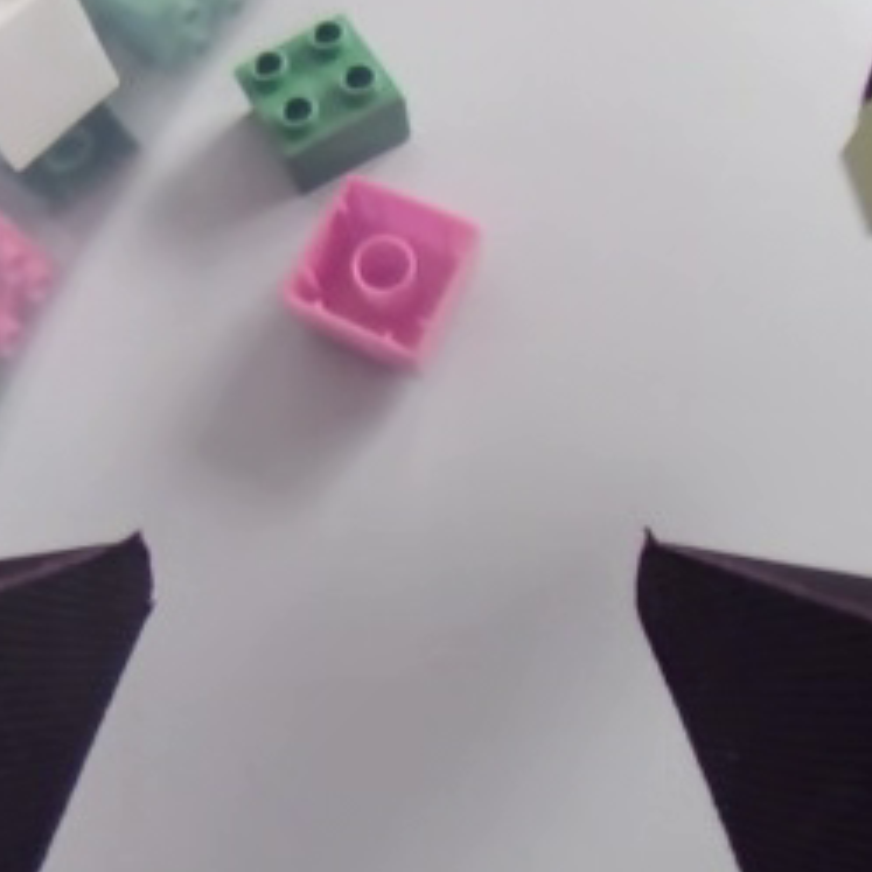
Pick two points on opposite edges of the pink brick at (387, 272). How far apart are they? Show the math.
Real size ≈ 3.3 cm
Opposite edges: (312, 235), (449, 304)
Size in the image = √((449 - 312)² + (304 - 235)²) = 153 px
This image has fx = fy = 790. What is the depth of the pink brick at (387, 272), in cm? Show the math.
Distance = focal length × real size / size in the image = 790 × 3.3 / 153 = 17.0 cm
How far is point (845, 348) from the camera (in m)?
0.169
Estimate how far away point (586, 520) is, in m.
0.165
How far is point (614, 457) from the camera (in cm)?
16.8
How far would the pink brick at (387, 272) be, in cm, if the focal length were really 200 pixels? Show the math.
Distance = focal length × real size / size in the image = 200 × 3.3 / 153 = 4.3 cm
